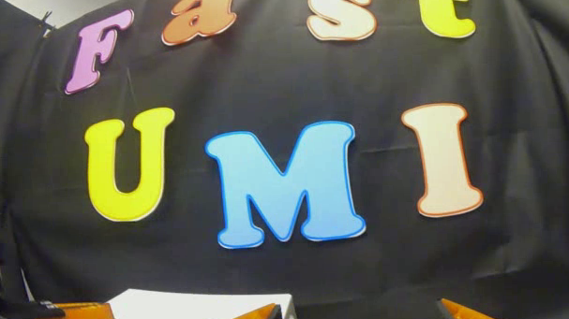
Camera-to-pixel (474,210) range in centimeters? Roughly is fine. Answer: 60
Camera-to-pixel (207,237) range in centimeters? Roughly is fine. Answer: 68
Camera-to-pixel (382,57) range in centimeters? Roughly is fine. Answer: 70
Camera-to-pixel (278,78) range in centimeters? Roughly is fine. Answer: 71
